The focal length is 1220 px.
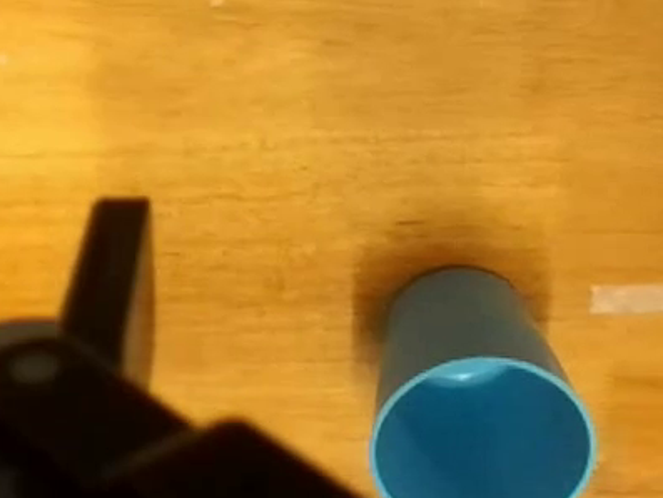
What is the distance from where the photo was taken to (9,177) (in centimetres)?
47.9

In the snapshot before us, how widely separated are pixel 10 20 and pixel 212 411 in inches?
7.30

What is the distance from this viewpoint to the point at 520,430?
47.7 centimetres

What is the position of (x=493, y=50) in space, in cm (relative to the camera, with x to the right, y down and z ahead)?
(6.0, -7.4, 45.5)

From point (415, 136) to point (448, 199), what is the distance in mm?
30

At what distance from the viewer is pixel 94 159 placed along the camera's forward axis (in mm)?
475

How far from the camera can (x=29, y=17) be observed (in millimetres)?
450

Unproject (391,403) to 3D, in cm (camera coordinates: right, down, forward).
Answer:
(2.1, 5.5, 44.6)

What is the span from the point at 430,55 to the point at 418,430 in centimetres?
14.5

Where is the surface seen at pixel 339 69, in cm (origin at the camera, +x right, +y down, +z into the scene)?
(0.3, -6.8, 45.8)

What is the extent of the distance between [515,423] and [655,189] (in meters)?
0.105

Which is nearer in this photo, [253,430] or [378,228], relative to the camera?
[253,430]

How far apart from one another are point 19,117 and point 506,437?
22.4cm

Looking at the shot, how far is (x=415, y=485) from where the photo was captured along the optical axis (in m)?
0.457

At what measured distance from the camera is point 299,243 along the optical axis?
49.0 cm

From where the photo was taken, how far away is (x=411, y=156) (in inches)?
18.62

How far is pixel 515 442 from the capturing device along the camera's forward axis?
476 millimetres

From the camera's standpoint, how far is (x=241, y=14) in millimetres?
449
